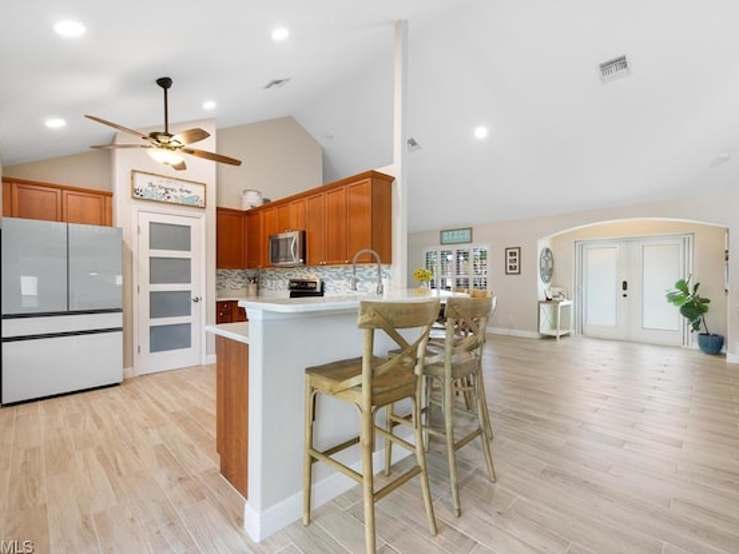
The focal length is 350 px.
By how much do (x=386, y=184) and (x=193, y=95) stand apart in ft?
7.55

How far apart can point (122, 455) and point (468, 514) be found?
7.30 ft

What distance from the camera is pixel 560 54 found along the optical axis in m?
3.79

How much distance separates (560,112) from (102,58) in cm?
483

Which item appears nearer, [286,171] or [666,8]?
[666,8]

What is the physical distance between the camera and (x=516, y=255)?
23.0 feet

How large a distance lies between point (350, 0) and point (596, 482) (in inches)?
149

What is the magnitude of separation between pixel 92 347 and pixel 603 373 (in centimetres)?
585

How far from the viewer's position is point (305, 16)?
2825 mm

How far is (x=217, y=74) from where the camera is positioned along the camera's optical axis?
3439 millimetres

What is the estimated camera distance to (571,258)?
282 inches

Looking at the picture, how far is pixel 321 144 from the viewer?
22.1ft

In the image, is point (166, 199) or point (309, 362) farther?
point (166, 199)

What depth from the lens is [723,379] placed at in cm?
404

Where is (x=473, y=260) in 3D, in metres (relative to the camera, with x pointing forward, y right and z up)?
(7.71, 2.29, 0.35)

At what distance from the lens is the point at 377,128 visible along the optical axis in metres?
5.76

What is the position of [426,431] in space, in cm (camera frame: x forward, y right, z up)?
(193, 32, -85)

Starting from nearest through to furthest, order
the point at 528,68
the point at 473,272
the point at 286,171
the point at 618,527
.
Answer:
the point at 618,527
the point at 528,68
the point at 286,171
the point at 473,272

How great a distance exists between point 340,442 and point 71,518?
136 centimetres

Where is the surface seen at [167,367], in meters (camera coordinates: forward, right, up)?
(4.49, -2.58, -1.16)

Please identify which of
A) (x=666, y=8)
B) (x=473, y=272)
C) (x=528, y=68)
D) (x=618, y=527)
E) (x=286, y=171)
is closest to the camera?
(x=618, y=527)

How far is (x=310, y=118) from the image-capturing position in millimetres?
6103

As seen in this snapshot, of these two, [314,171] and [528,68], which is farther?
[314,171]
